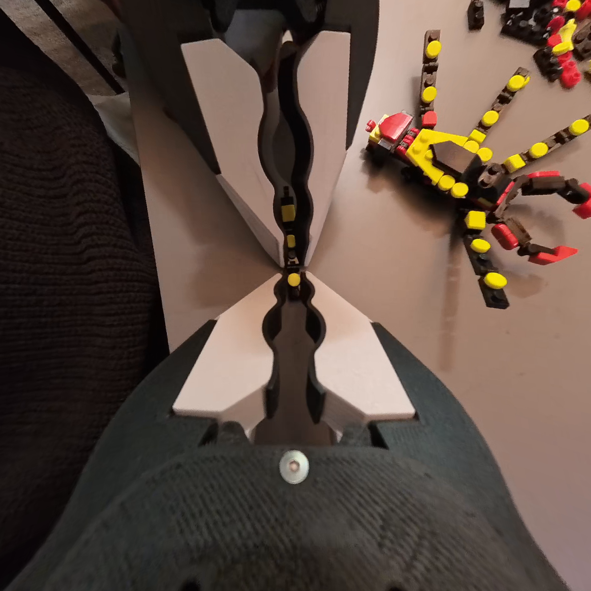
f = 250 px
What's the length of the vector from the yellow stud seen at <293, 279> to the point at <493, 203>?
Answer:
11.8 cm
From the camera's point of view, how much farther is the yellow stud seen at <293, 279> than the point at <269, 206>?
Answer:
2.8 cm
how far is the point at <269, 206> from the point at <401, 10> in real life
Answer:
18.3 cm
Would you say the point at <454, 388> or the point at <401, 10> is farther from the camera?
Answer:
the point at <401, 10>
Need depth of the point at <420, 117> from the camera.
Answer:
16.2 cm
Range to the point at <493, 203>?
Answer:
13.6 cm
